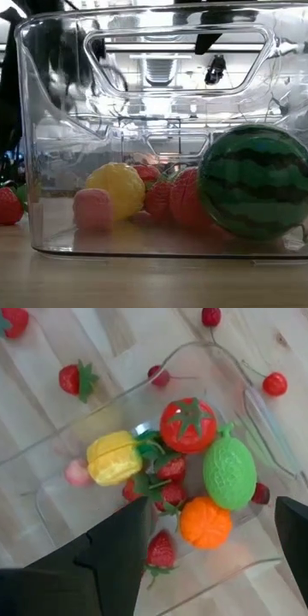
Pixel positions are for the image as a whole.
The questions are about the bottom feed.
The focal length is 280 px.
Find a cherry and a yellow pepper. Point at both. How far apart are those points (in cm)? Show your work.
Cherry: at (274, 383), depth ≈ 28.1 cm
Yellow pepper: at (115, 457), depth ≈ 26.1 cm
Offset in the image plane ≈ 17.1 cm
Depth offset = 28.1 − 26.1 = 2.0 cm
Total distance = √(offset in the image plane² + depth offset²) = √(17.1² + 2.0²) = 17.2 cm
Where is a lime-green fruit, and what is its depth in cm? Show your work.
Location: (229, 473)
Edge pixels: (218, 436), (240, 509)
Size in pixels = √((240 − 218)² + (509 − 436)²) = 76 px
Physical size ≈ 7.3 cm
Distance = focal length × physical size ÷ size in pixels = 280 × 7.3 ÷ 76 = 26.9 cm
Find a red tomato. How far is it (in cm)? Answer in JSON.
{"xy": [187, 425], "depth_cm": 24.9}
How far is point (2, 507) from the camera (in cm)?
30.8
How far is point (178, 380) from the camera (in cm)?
30.3
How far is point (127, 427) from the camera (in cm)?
30.5
